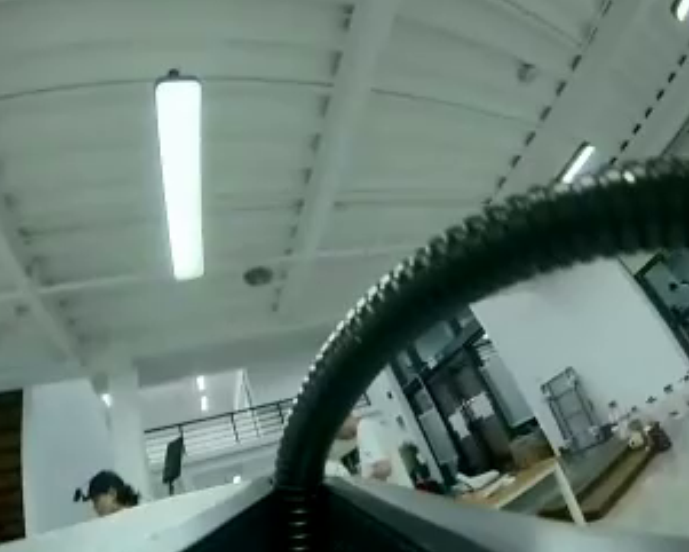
<question>Depth of pixel (241, 115) from the viewer (metres)? Format: JSON</question>
<answer>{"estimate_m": 1.72}</answer>
<question>How far from pixel (44, 85) is pixel (78, 92) (metres)? Format: JSON</question>
<answer>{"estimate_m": 0.16}</answer>
<question>Pixel (60, 179) and pixel (568, 282): which is further from the camera? Format: JSON</question>
<answer>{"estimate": "pixel (568, 282)"}</answer>
<question>Quick check: how far is pixel (568, 282) from pixel (241, 115) (metres)? Format: JSON</question>
<answer>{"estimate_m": 4.78}</answer>
<question>What depth does the camera see pixel (44, 85) at (metres)? Format: JSON</question>
<answer>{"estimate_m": 1.11}</answer>
